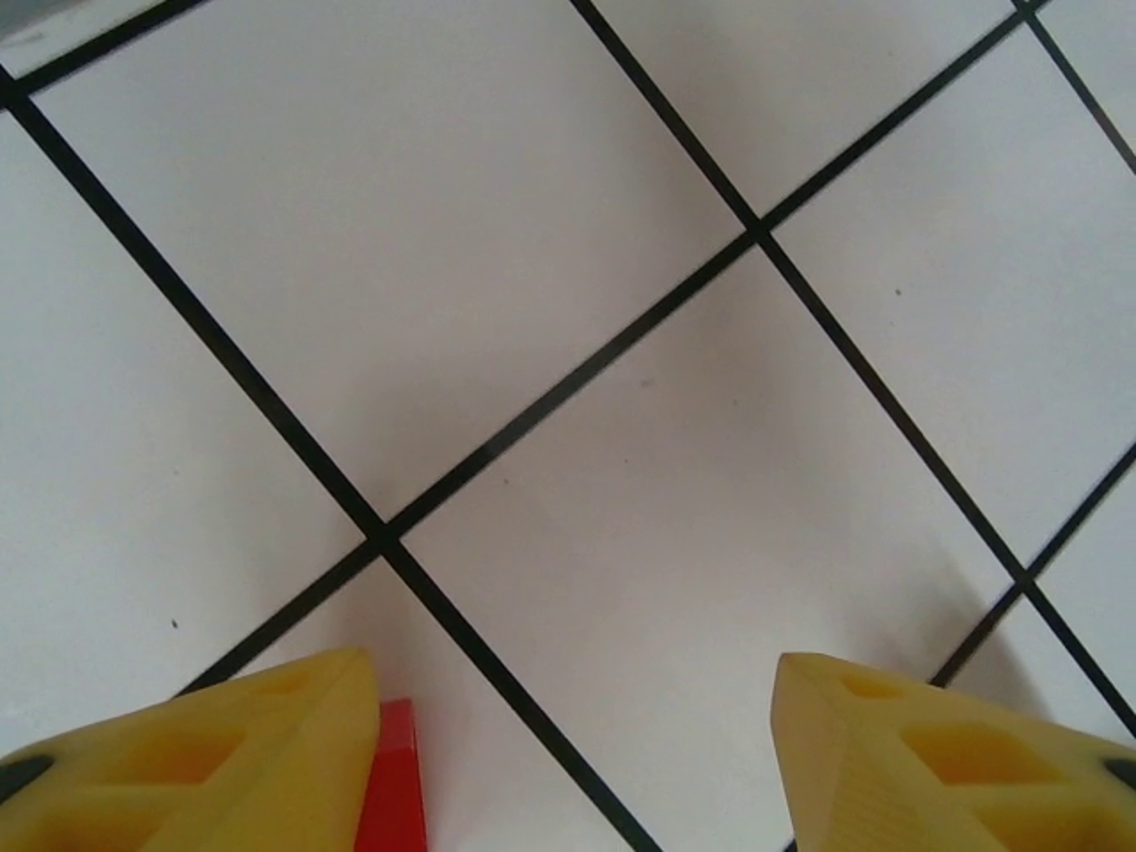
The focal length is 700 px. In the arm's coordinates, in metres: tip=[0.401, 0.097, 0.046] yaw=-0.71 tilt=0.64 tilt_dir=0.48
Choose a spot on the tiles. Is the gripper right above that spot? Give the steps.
Tiles: at (710, 497)
Where the gripper would land: (518, 639)
Gap right in the image ≈ 0.040 m
Gap up in the image ≈ 0.026 m
Image right, in the arm's axes = (cos(yaw), sin(yaw)) = (cos(-0.71), sin(-0.71)) = (0.758, -0.652)
Image up, in the arm's axes = (-sin(yaw), cos(yaw)) = (0.652, 0.758)
Move = gap right · image right + gap up · image up = 0.040 · (0.758, -0.652) + 0.026 · (0.652, 0.758) = (0.047, -0.006) m
Target = tip + move = (0.401, 0.097) + (0.047, -0.006) = (0.448, 0.091) m
Length of the move = √(0.047² + (-0.006)²) = 0.047 m
Lined up (within 0.02 m)? 0.047 ≥ 0.02, so no
